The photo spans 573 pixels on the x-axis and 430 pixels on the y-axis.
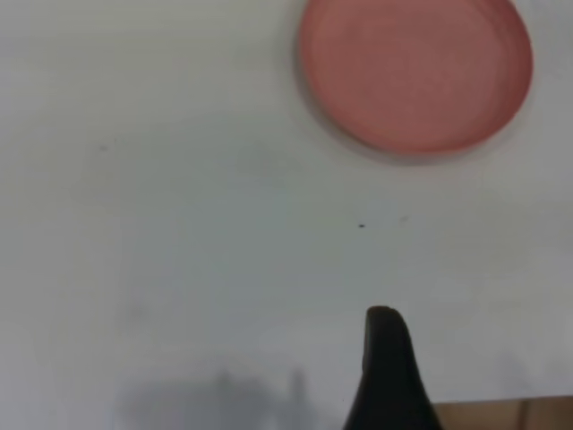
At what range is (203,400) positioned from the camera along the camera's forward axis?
1.227ft

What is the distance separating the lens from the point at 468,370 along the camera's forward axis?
1.309 ft

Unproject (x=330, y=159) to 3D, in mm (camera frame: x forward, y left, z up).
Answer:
(434, -30, 49)

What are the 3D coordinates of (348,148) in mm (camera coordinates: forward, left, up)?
(438, -45, 59)

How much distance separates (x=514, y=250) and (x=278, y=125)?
0.682 feet

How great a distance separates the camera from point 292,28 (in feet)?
1.519

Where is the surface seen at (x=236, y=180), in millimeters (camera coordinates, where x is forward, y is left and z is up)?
(421, 43, 32)

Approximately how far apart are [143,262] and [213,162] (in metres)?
0.093

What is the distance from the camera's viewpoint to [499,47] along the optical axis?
467mm

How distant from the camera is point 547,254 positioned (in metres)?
0.429

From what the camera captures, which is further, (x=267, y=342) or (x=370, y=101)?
(x=370, y=101)

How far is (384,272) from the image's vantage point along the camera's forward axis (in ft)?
1.353

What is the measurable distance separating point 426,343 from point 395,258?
66mm

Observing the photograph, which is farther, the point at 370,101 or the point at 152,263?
the point at 370,101

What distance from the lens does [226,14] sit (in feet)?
1.514

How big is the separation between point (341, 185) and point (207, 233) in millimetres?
110

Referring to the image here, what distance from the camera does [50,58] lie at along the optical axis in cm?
43.6

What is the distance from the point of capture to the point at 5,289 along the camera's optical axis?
1.254ft

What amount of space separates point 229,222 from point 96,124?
0.128 meters

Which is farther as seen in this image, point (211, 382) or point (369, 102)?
point (369, 102)

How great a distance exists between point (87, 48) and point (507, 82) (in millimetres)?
341
